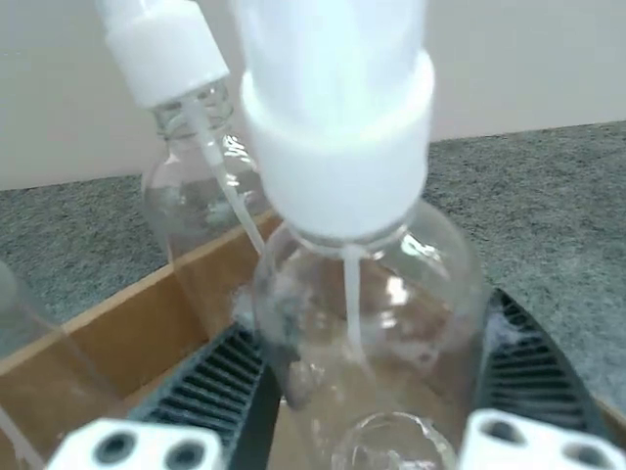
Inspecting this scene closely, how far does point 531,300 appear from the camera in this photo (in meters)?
0.170

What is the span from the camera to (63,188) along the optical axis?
0.310m

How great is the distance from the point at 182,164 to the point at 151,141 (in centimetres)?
20.8

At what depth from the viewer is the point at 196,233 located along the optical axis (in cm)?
11.6

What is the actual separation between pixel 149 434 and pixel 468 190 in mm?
195

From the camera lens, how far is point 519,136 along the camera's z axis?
0.256 meters

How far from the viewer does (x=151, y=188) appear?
11.4cm

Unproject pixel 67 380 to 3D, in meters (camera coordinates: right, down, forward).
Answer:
(-0.079, 0.047, 0.144)

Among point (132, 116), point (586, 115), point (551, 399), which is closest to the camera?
point (551, 399)

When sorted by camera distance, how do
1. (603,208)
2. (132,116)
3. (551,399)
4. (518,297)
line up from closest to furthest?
(551,399) → (518,297) → (603,208) → (132,116)

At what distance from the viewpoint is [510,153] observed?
0.804 feet

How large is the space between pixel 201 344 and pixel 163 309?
0.087 ft

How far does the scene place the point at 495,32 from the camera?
0.233m

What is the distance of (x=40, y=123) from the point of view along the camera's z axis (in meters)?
0.295

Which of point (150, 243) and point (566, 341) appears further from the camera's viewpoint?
point (150, 243)

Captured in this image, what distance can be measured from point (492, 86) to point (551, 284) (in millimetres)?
129

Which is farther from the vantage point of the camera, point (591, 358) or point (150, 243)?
point (150, 243)

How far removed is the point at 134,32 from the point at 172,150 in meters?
0.027

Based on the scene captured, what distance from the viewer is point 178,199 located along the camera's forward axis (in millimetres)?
111

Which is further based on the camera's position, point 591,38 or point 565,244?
point 591,38

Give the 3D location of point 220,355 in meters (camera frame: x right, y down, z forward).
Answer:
(-0.021, 0.028, 0.102)

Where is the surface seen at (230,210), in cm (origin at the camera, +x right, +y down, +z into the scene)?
(-2.1, -0.6, 11.4)
